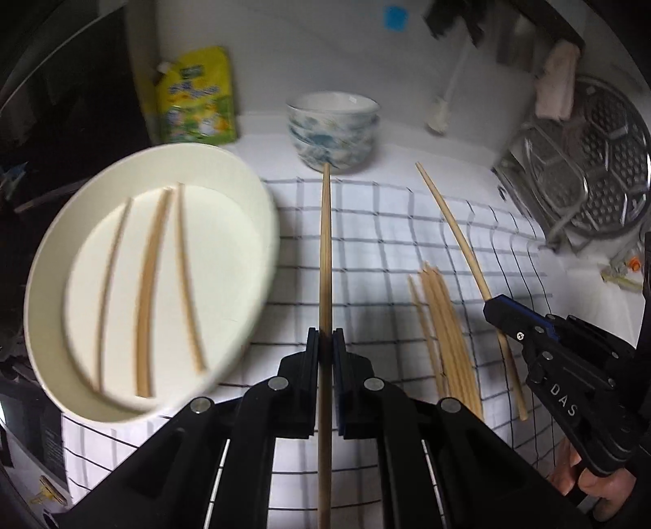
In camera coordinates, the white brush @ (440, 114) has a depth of 340 millimeters.
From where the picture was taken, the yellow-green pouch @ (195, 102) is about 286 millimeters away.
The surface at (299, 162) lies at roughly 347 millimeters from the camera.
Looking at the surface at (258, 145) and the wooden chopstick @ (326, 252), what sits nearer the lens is the wooden chopstick @ (326, 252).
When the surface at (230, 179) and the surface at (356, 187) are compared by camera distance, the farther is the surface at (356, 187).
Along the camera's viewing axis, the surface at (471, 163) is 433 millimeters out.
